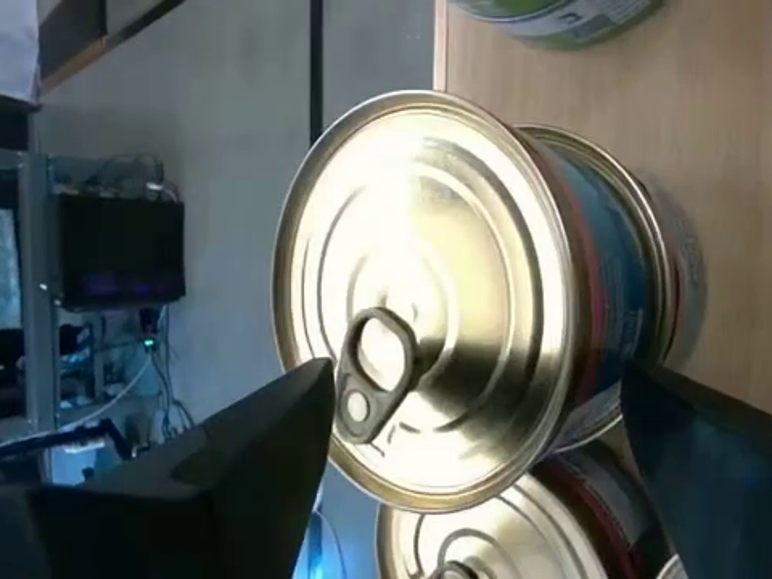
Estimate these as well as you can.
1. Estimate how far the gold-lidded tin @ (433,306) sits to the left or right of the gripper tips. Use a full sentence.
I need to move sideways to line up with the gold-lidded tin @ (433,306), and the move is 1.1 cm to the left.
